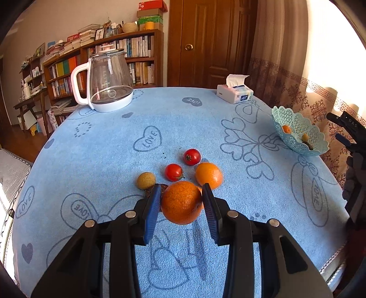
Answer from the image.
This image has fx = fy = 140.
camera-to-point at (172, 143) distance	11.2 in.
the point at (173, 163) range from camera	9.7 in.
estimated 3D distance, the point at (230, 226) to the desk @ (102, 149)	10.7 in.
